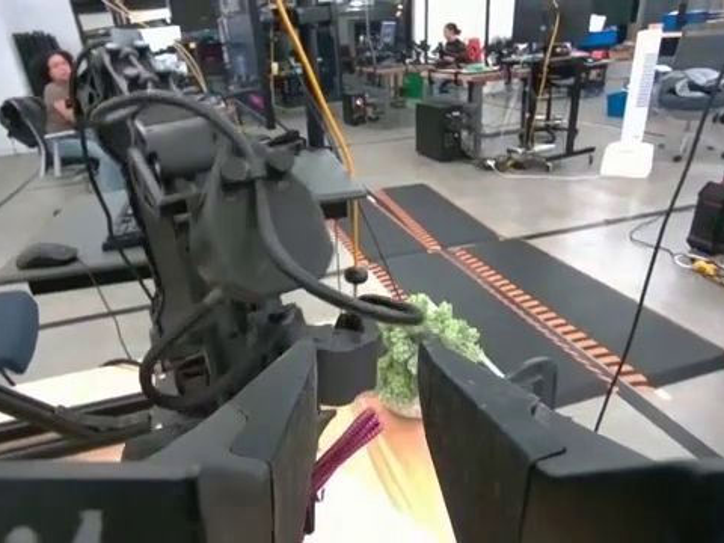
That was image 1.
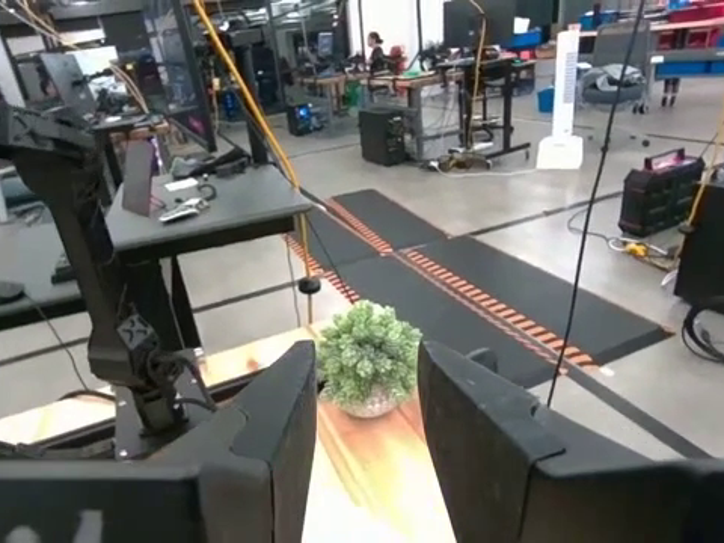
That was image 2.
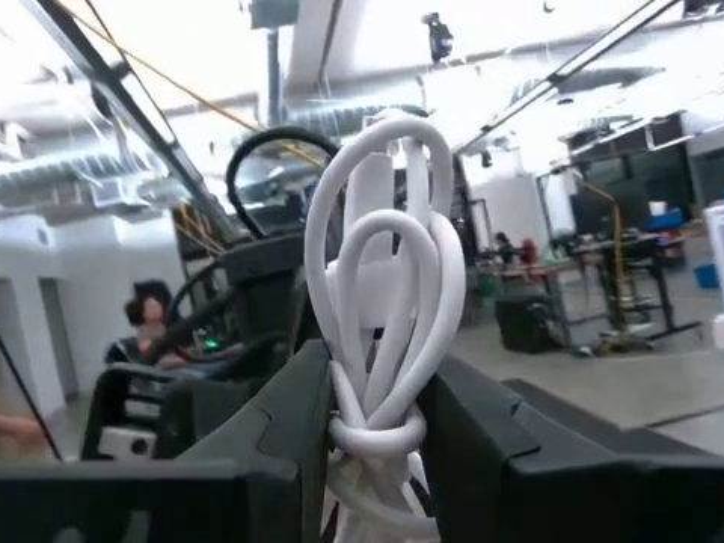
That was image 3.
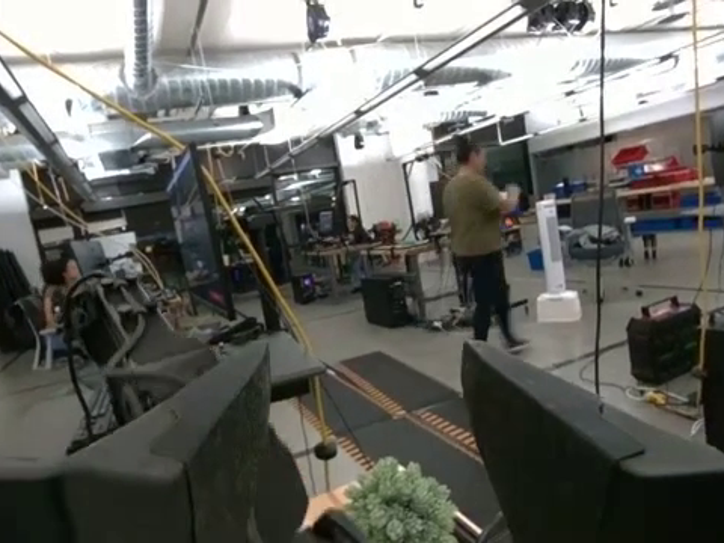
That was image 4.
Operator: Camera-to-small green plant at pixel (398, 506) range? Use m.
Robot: about 0.57 meters
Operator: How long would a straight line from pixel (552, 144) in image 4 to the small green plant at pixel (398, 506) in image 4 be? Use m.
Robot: about 5.83 meters
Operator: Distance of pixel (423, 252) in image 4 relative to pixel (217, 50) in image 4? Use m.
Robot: about 2.83 meters
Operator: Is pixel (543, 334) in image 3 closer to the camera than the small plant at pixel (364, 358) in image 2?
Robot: no
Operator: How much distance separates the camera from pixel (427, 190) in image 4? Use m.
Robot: about 5.58 meters
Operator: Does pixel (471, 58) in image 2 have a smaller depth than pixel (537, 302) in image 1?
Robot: no
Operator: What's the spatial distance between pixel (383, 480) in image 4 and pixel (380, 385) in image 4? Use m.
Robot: about 3.06 meters
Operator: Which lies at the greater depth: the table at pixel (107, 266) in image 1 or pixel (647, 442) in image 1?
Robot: pixel (647, 442) in image 1
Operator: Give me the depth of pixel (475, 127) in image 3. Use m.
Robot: about 4.83 meters
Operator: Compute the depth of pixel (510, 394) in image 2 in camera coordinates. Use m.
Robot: about 0.08 meters
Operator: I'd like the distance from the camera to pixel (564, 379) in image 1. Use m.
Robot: about 1.92 meters
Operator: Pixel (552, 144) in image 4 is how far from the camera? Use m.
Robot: about 5.72 meters
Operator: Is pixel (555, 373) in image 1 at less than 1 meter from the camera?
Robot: yes
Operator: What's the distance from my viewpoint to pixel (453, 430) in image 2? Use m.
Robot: about 0.09 meters
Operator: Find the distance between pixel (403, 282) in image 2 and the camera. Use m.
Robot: about 2.74 meters
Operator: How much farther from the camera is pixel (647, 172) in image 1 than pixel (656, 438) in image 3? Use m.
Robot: 1.48 meters
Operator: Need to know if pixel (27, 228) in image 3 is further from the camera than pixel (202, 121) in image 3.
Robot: yes
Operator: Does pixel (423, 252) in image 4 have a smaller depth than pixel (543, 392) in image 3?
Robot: no
